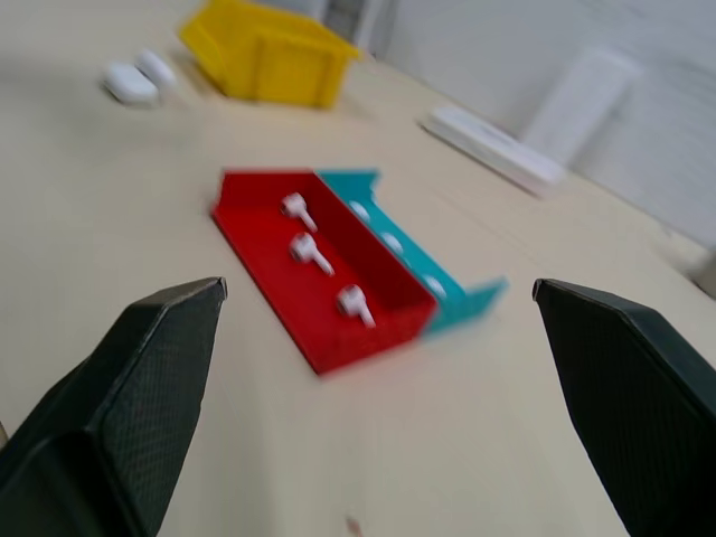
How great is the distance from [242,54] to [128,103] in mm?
132

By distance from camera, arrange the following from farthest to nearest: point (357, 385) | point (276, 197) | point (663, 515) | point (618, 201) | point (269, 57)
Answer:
point (618, 201), point (269, 57), point (276, 197), point (357, 385), point (663, 515)

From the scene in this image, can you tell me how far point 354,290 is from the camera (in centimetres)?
28.3

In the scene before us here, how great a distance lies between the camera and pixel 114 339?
0.066 metres

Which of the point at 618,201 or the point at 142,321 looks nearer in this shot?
the point at 142,321

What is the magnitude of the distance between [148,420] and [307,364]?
0.179 meters

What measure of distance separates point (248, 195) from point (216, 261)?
0.065 meters

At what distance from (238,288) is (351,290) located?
2.77 inches

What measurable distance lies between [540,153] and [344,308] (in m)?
0.620

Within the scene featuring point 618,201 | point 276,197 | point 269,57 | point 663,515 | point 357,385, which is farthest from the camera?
point 618,201

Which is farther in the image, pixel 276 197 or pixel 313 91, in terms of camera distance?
pixel 313 91

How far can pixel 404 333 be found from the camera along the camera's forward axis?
26.4cm

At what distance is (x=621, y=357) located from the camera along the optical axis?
0.070 metres

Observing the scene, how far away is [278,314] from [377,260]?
0.084 metres

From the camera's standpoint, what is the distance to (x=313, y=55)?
0.514 metres

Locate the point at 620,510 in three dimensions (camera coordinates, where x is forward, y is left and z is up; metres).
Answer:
(0.069, -0.043, -0.039)

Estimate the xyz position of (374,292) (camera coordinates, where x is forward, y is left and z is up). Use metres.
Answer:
(0.308, -0.016, -0.019)

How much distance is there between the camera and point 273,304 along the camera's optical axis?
26.4 centimetres

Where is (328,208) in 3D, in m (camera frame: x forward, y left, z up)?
(0.338, 0.018, 0.043)

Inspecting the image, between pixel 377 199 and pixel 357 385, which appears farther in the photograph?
pixel 377 199

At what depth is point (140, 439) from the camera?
62 millimetres

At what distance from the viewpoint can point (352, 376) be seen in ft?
0.803

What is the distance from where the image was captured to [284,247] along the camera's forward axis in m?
0.315
